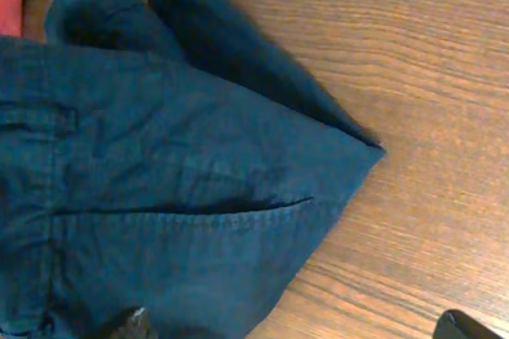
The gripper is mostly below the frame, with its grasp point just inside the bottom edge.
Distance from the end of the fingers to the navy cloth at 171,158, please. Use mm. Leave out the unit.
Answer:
200
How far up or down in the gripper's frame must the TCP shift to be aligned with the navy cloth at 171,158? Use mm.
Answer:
32 down
